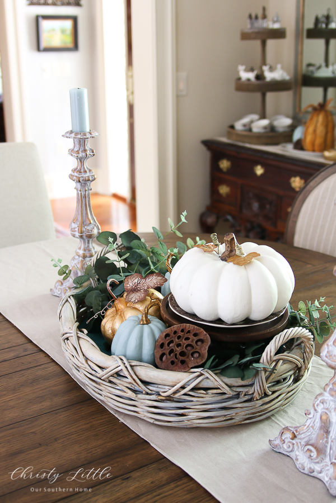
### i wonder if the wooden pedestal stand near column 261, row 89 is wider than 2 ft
no

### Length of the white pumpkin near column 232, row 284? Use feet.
0.8

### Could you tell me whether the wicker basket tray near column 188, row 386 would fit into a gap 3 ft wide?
yes

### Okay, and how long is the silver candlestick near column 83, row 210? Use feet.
1.4

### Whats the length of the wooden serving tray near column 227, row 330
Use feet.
0.8

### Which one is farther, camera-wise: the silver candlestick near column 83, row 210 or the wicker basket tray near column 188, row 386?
silver candlestick

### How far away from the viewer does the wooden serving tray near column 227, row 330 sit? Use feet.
5.1

